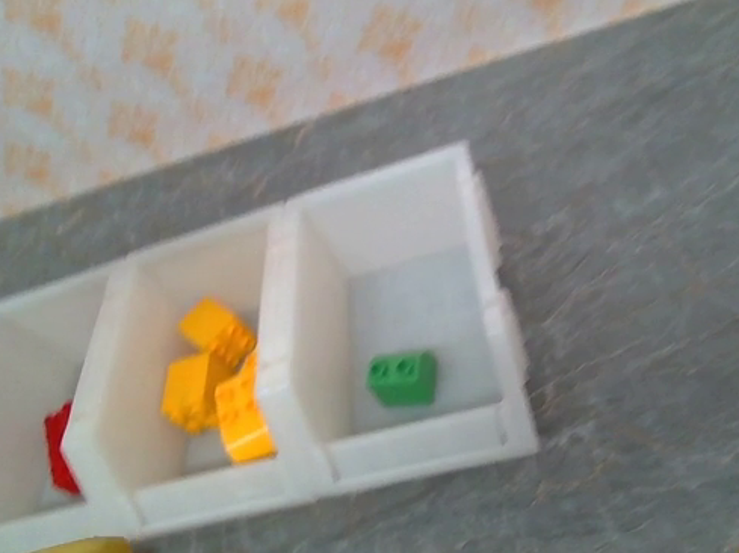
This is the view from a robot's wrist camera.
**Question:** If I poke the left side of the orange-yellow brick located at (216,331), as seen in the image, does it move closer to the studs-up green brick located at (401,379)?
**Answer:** yes

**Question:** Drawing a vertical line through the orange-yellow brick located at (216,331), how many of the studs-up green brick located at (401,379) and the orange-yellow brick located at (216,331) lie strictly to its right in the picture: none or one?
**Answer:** one

